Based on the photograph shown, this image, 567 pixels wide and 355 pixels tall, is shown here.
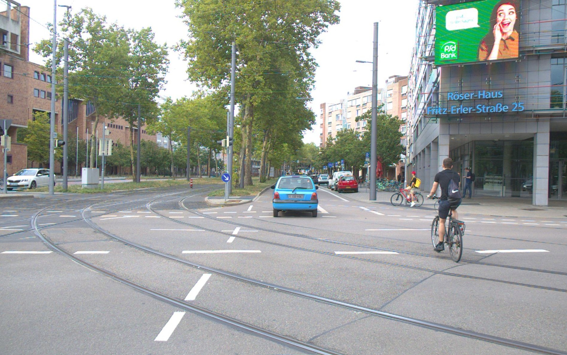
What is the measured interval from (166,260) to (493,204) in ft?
77.0

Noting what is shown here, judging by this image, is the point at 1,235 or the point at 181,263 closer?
the point at 181,263

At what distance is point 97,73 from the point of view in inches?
1479

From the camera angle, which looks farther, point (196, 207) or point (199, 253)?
point (196, 207)

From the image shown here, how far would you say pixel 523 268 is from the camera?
861 cm

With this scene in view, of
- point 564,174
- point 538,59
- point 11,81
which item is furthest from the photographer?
point 11,81

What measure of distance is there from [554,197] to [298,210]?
904 inches

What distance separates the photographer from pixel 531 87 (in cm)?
2696

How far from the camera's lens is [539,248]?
1039cm

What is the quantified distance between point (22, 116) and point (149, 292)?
60.1 metres

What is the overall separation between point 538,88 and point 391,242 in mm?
20284

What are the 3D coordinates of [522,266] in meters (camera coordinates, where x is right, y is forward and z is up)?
(4.31, 8.72, -1.53)

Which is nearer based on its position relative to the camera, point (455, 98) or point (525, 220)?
point (525, 220)

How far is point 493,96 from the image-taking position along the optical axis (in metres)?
27.8

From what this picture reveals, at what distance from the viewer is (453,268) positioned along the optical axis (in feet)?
27.7

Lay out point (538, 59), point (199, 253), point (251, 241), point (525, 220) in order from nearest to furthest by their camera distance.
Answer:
1. point (199, 253)
2. point (251, 241)
3. point (525, 220)
4. point (538, 59)

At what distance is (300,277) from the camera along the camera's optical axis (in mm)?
7519

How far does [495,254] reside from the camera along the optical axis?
9946 mm

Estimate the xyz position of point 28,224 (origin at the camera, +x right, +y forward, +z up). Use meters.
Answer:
(-7.42, 14.20, -1.31)

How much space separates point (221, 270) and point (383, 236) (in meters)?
5.59

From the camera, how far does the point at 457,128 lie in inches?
1136

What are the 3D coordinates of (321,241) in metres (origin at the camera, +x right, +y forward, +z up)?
(0.93, 11.76, -1.46)

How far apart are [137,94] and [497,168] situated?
32.4 metres
